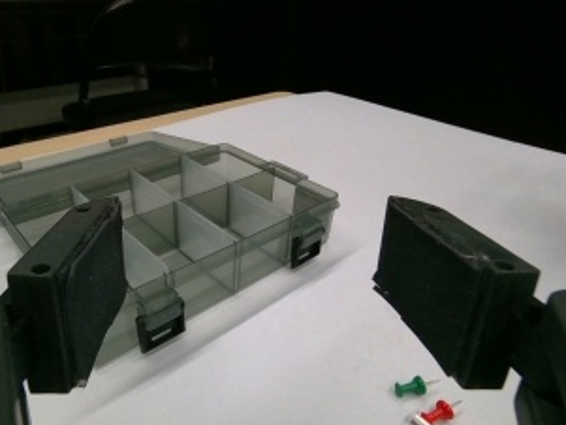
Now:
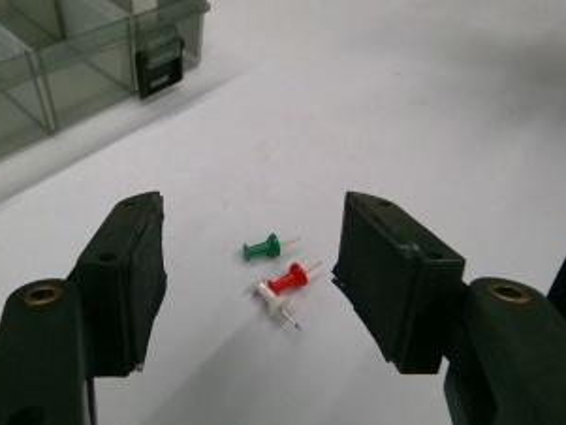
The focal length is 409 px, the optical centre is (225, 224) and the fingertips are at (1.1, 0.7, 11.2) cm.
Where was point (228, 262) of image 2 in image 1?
[383, 397]
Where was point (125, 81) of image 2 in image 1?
[278, 256]
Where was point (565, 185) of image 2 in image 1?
out of view
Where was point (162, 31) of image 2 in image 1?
[312, 223]
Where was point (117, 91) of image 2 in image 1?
[273, 263]
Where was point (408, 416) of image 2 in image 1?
out of view
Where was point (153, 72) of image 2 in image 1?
[303, 250]
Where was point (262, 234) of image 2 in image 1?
[407, 376]
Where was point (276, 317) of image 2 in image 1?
out of view
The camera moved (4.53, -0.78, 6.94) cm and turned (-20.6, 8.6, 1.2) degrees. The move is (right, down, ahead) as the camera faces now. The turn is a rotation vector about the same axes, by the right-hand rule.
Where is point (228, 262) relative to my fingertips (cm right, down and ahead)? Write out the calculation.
Match in image 1: (383, 397)
Lens distortion: small
Without the rotation = (383, 397) rotated by (20.6, -8.6, -1.2) degrees = (308, 234)
Disparity in x = 308 - 228 = 80 px
Pixels from centre = 308 - 225 = 83 px
Depth = (focal length × move right - pixels from centre × move ahead) / disparity = (409 × 4.53 - 83 × 6.94) / 80 = (1852.77 - 576.02) / 80 = 1276.75 / 80 = 16.0 cm
Right of the camera = (x - centre x) × depth / focal length = (228 - 225) × 16.0 / 409 = 0.1 cm
Down from the camera = (y - centre y) × depth / focal length = (262 - 224) × 16.0 / 409 = 1.5 cm
Offset = (right, down, depth) - fingertips = (0.1, 1.5, 16.0) - (1.1, 0.7, 11.2) = (-1.0, 0.8, 4.8) cm
Between the fingers? no
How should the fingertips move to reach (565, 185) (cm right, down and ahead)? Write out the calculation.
Match in image 1: out of view, so can't triangulate
Estimated depth ≈ 20.6 cm
Right of the camera ≈ 17.3 cm
Down from the camera ≈ -2.0 cm
Offset = (right, down, depth) - fingertips = (17.3, -2.0, 20.6) - (1.1, 0.7, 11.2) = (16.2, -2.7, 9.4) cm
Between the fingers? no
